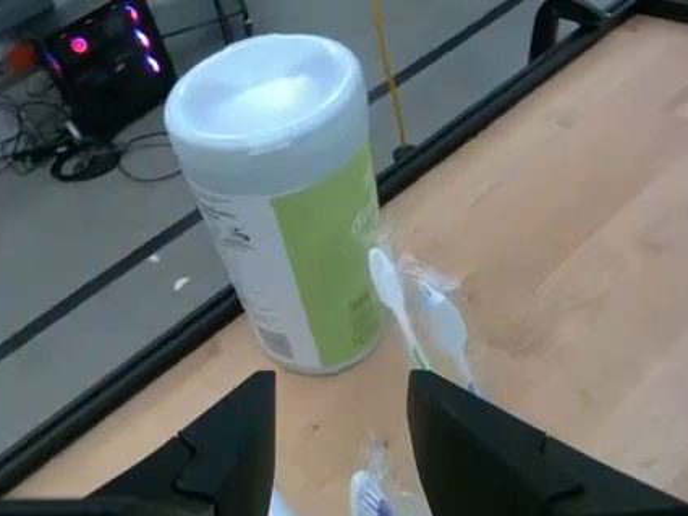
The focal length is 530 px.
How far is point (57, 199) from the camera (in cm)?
216.4
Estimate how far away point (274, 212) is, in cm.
26.7
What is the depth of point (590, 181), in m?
0.46
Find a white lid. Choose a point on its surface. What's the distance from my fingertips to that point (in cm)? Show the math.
Where the fingertips would meet: at (339, 388), depth ≈ 11.0 cm
White lid: at (271, 97), depth ≈ 25.6 cm
Ahead = object depth - fingertip depth = 25.6 - 11.0 = 14.6 cm
Right of the fingertips ≈ -2.0 cm
Down from the fingertips ≈ -11.6 cm
Straight-line distance = √(ahead² + right² + down²) = √(14.6² + (-2.0)² + (-11.6)²) = 18.8 cm
